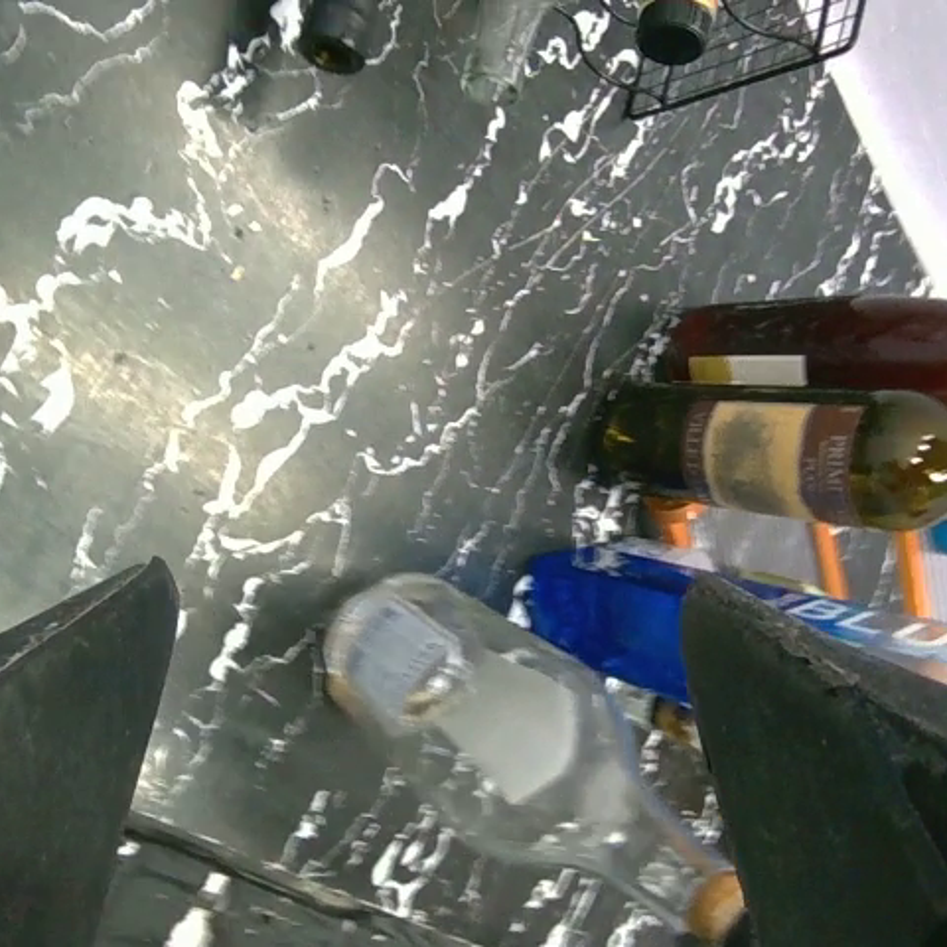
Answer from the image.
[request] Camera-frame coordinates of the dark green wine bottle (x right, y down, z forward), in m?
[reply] [0.206, -0.012, 0.417]
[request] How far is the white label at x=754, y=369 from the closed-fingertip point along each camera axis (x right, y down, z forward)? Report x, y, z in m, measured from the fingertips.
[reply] [0.201, -0.087, 0.378]
